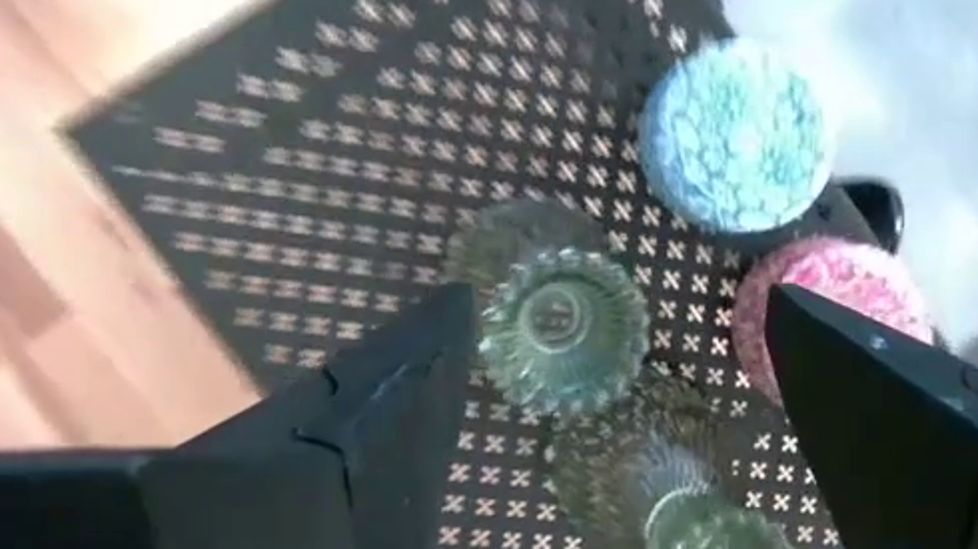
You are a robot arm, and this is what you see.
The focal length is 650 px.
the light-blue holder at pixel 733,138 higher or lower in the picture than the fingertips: Higher.
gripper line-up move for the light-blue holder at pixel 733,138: Right 0.042 meters / up 0.000 meters.
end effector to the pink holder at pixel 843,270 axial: 0.091 meters.
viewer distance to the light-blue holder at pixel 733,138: 0.210 meters.
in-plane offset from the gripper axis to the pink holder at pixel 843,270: Right 0.078 meters / down 0.039 meters.
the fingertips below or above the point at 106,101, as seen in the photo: Below.
